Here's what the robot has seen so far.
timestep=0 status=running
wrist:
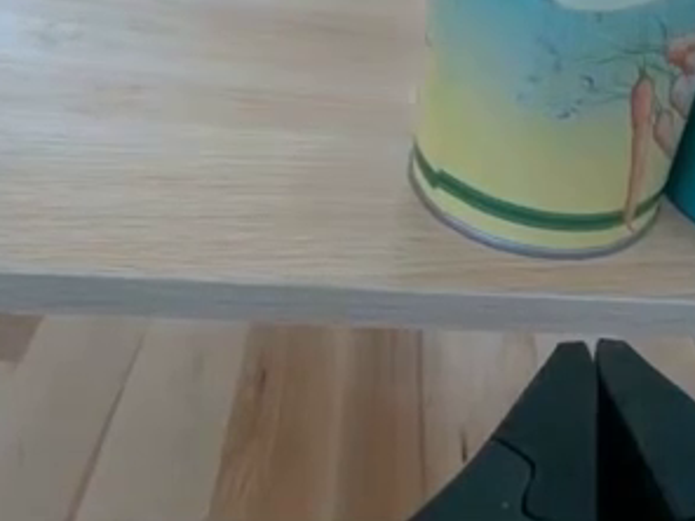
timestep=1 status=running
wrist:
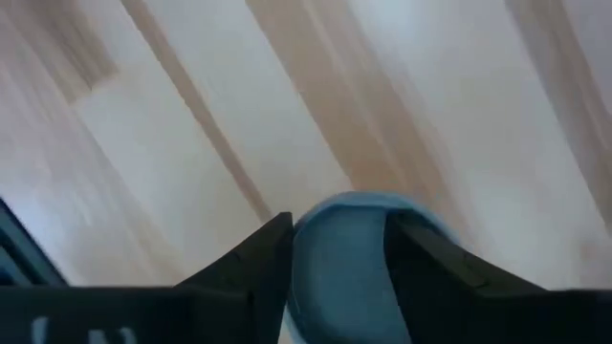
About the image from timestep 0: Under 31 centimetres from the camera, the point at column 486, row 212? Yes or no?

Yes

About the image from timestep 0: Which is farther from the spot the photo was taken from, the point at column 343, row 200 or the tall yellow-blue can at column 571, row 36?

That's the point at column 343, row 200.

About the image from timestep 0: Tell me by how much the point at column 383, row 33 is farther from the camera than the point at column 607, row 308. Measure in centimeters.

About 9.6 centimetres further away.

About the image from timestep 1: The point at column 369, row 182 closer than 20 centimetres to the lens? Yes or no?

Yes

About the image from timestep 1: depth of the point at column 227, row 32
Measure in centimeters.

It's 12.0 centimetres away.

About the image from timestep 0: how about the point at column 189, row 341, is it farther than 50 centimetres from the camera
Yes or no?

No

